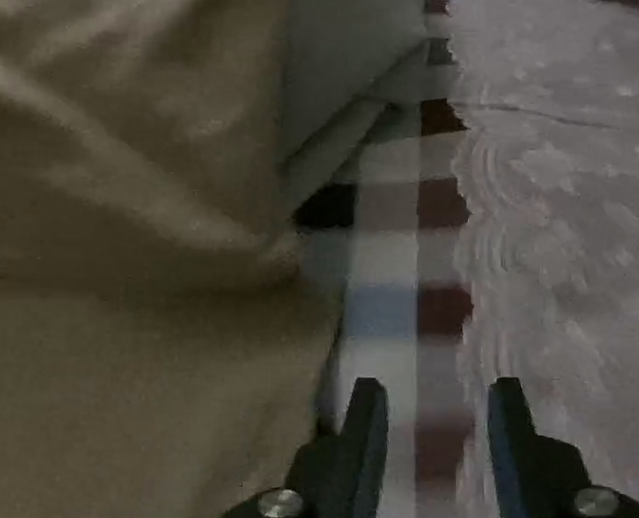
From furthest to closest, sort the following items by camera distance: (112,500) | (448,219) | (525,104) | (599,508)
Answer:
(525,104) > (448,219) > (112,500) > (599,508)

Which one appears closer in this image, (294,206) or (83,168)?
(83,168)

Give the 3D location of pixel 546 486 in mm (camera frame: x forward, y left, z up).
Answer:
(80, -35, -37)

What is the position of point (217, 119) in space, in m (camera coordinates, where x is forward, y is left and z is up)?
(0.189, 0.036, 0.047)

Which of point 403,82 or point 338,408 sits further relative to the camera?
point 403,82

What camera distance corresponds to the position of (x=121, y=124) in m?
0.192

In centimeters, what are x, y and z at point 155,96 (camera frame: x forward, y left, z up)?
(19.1, 6.0, 5.6)

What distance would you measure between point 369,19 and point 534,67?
9.6 cm

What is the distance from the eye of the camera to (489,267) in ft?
0.652

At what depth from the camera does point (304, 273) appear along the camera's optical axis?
204mm

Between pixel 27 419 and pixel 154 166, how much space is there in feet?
0.320

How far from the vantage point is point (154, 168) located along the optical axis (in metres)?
0.191

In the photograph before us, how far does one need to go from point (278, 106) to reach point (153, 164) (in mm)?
48

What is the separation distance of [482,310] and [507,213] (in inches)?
1.76

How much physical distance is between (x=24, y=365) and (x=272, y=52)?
14.2cm

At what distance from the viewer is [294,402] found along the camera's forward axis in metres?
0.175

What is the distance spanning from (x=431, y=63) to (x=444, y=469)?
190 millimetres

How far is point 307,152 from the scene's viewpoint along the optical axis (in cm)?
22.3

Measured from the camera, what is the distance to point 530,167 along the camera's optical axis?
0.222 m

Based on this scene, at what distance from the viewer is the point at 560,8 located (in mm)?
298

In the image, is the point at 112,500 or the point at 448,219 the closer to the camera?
the point at 112,500

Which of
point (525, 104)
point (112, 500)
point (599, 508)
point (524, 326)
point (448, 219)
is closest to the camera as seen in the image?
point (599, 508)

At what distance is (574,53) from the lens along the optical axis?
0.269 m
